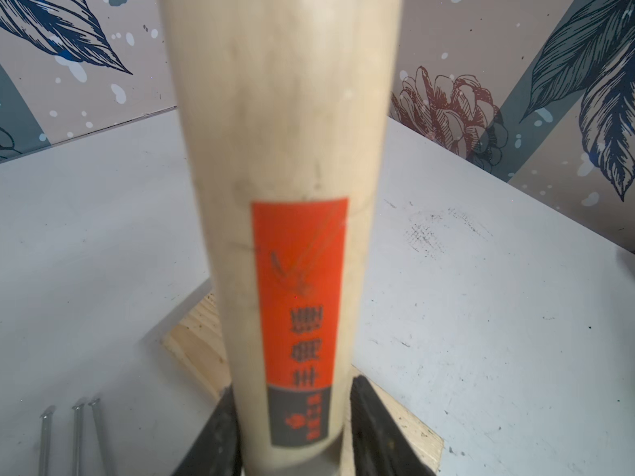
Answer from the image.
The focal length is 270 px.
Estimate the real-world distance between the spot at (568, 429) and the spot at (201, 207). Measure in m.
0.370 m
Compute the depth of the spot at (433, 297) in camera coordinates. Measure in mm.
323 mm
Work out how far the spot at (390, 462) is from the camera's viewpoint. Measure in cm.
6.4 cm
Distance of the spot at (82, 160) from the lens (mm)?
335 mm
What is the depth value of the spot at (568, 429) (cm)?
26.7 cm
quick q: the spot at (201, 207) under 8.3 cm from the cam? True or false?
true
